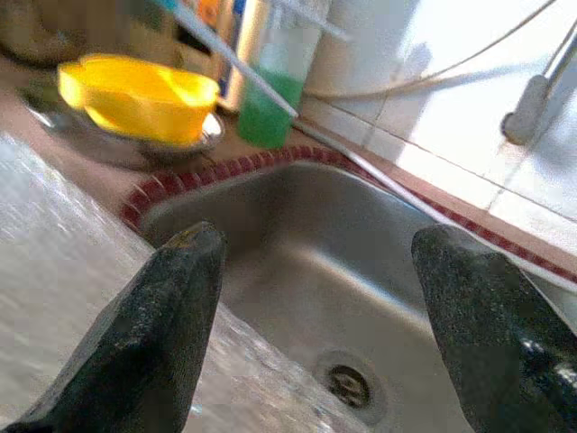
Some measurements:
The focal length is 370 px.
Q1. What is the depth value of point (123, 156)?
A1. I'd say 27.0cm.

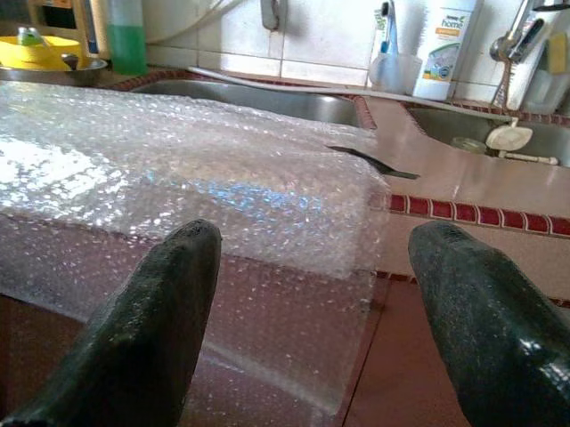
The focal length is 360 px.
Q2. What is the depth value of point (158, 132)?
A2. I'd say 33.8cm.

